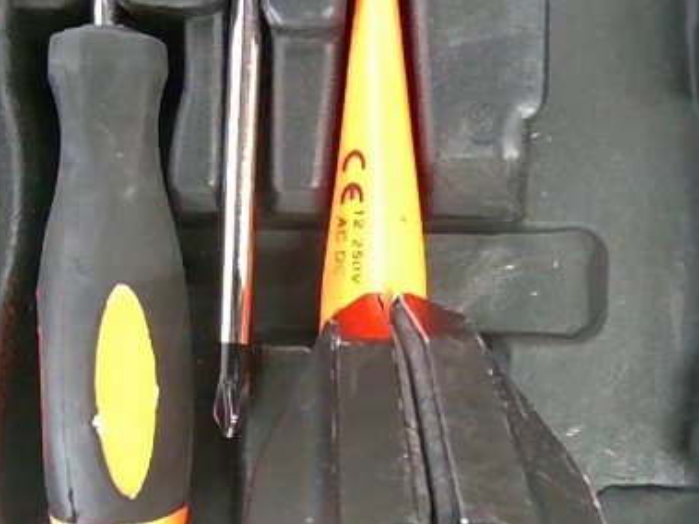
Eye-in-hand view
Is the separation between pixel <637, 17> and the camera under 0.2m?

yes

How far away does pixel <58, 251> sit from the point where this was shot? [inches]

Roughly 4.0in.

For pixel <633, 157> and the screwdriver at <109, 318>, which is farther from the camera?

Pixel <633, 157> is deeper.

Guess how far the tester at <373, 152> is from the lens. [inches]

Maybe 4.1in.

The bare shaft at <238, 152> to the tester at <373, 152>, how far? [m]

Looks like 0.020m.

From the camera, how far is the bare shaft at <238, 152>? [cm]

I'd say 10.9cm.

